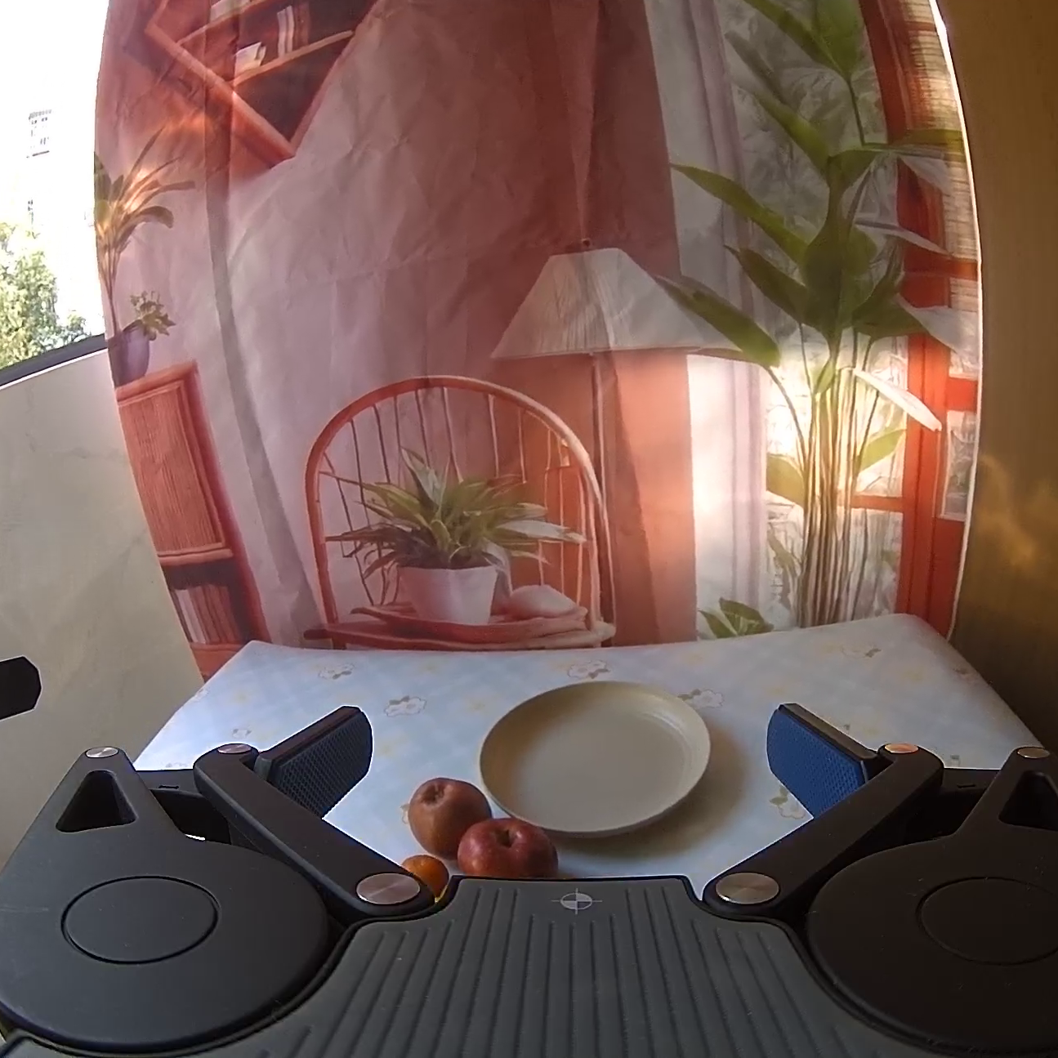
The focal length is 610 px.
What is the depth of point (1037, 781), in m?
0.069
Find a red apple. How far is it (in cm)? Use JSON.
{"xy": [499, 845], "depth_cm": 37.0}
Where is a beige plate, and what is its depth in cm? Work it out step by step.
Pixel: (595, 757)
Endpoints: (479, 758), (707, 758)
Size in the image = 707 - 479 = 228 px
Physical size: about 19.2 cm
Depth = focal length * physical size / size in the image = 610 * 19.2 / 228 = 51.4 cm
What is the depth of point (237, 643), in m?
0.891
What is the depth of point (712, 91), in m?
0.521
